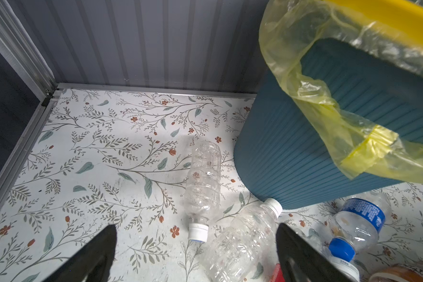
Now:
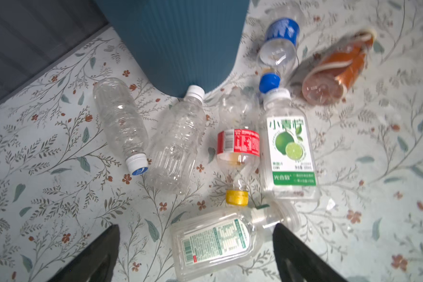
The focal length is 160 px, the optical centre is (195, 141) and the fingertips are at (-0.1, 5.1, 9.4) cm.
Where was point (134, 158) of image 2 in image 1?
[201, 227]
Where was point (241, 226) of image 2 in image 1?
out of view
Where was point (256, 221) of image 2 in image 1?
out of view
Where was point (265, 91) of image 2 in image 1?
[335, 255]
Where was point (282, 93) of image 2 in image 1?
[353, 272]
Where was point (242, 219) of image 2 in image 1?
out of view
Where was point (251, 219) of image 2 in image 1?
out of view
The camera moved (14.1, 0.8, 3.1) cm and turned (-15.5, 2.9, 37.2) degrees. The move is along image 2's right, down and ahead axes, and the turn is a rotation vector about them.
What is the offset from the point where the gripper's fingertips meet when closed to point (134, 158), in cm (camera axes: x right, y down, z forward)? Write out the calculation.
In image 1: (201, 227)
Lens distortion: small
With the camera's turn undone = (201, 227) rotated by (15.5, -2.9, -37.2) degrees = (226, 163)
Parallax in x = 226 − 134 = 92 px
Pixels from centre = 226 − 195 = 31 px
Depth = (focal length × move right − pixels from centre × move ahead) / parallax = (160 × 14.1 − 31 × 3.1) / 92 = (2256 − 96.1) / 92 = 2159.9 / 92 = 23.5 cm
Right of the camera ≈ -8.9 cm
Down from the camera ≈ 2.3 cm
Offset = (right, down, depth) − fingertips = (-8.9, 2.3, 23.5) − (-0.1, 5.1, 9.4) = (-8.8, -2.8, 14.1) cm
Between the fingers? no
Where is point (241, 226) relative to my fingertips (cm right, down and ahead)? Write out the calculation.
In image 1: out of view, so can't triangulate
Depth ≈ 18.7 cm
Right of the camera ≈ 5.4 cm
Down from the camera ≈ 9.2 cm
Offset = (right, down, depth) − fingertips = (5.4, 9.2, 18.7) − (-0.1, 5.1, 9.4) = (5.5, 4.1, 9.3) cm
Between the fingers? no
